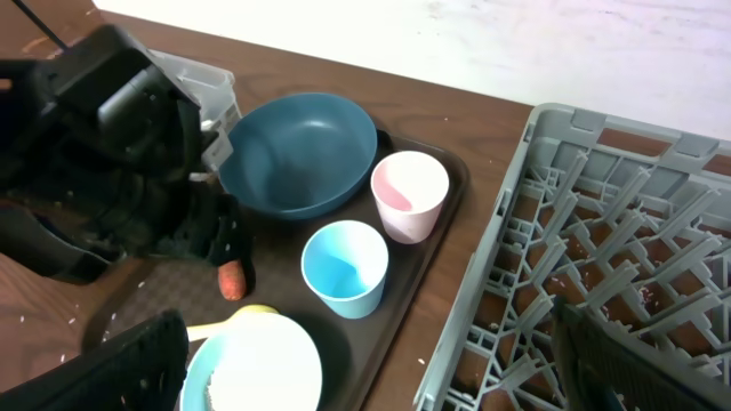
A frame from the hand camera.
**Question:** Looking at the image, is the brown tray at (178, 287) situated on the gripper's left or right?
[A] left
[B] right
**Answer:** A

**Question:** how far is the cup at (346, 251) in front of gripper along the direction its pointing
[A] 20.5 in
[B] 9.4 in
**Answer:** B

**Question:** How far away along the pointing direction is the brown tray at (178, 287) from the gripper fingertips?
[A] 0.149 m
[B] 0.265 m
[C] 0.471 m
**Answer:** B

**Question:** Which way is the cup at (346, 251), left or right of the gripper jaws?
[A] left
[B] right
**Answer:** A

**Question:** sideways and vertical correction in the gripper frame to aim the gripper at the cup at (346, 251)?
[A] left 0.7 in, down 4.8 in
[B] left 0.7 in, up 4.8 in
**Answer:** A

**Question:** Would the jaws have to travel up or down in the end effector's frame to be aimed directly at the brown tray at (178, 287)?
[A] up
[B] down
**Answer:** B

